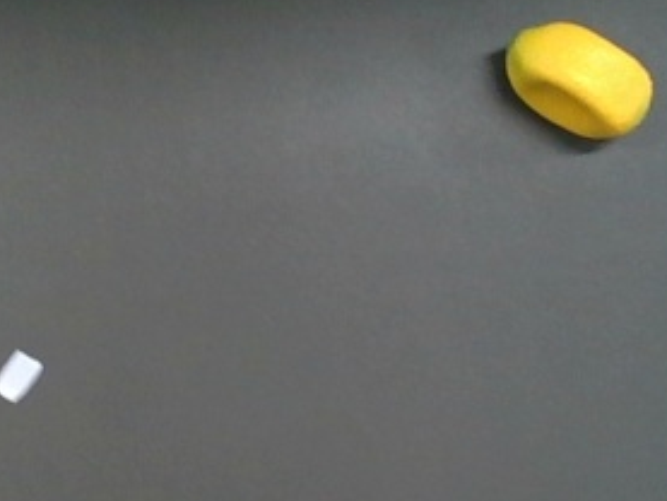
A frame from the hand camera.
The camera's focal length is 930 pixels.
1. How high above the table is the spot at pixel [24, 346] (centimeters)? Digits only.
0.0
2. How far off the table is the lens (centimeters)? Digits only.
57.8
